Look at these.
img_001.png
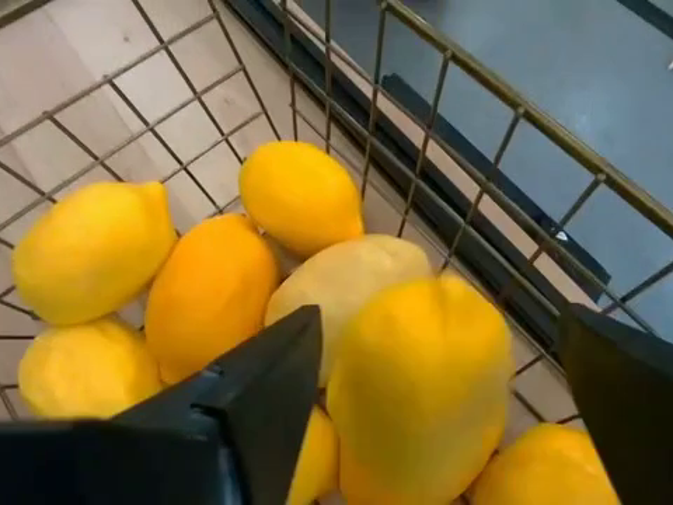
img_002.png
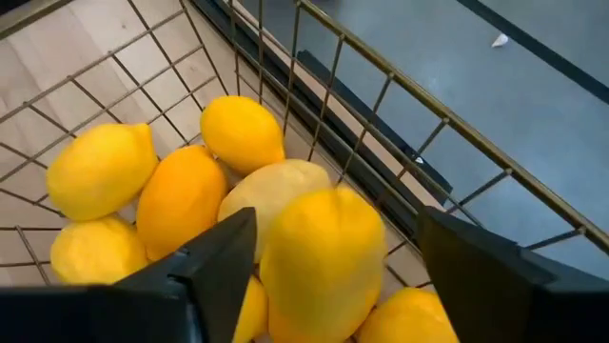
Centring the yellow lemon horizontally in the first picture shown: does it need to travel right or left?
right
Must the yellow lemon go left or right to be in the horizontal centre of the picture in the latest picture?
right
